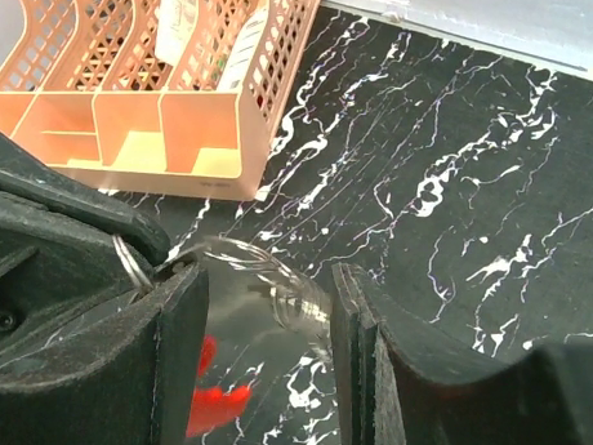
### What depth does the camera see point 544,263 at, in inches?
15.6 inches

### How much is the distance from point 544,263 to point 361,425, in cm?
34.3 centimetres

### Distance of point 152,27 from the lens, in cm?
58.0 centimetres

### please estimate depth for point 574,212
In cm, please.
40.9 centimetres

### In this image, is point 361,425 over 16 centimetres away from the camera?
No

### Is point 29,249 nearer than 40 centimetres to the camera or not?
Yes

